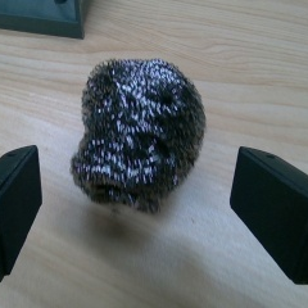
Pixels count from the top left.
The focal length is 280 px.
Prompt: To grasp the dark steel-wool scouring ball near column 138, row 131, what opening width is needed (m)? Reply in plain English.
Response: The dark steel-wool scouring ball near column 138, row 131 is approximately 0.050 meters in width.

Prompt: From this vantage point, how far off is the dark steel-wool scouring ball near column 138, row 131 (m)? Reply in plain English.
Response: The z-distance from the camera to the dark steel-wool scouring ball near column 138, row 131 is 0.102 meters.

